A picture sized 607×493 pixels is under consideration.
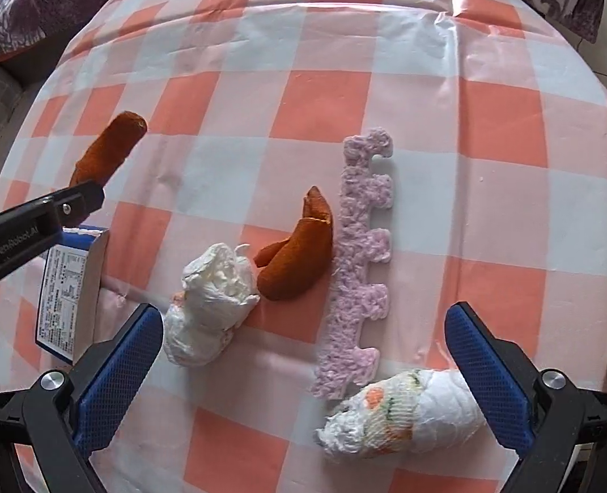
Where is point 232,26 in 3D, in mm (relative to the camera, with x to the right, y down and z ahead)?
(-58, -175, 237)

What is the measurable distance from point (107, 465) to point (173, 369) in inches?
4.19

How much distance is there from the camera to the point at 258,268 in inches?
7.39

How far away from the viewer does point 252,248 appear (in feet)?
0.633

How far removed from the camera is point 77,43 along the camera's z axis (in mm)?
332

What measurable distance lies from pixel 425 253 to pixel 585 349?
0.104 metres

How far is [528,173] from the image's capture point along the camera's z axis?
156 millimetres

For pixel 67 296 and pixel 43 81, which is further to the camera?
pixel 43 81

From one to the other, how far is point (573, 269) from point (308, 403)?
0.497ft

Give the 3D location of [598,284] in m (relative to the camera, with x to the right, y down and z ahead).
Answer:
(0.152, 0.025, 0.132)

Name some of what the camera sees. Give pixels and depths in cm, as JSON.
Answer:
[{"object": "rolled printed tissue", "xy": [404, 413], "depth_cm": 12.5}, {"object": "crumpled white tissue", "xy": [215, 300], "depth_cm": 15.0}, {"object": "purple crocheted strip", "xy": [359, 260], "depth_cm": 16.6}]

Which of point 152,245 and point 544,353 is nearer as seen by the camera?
point 544,353

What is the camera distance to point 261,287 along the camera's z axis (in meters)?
0.172

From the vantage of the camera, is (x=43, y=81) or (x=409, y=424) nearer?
(x=409, y=424)

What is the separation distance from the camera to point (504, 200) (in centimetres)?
15.8

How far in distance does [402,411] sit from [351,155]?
12.5 centimetres

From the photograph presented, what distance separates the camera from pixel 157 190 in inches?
8.82

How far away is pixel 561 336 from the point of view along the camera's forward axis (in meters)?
0.134
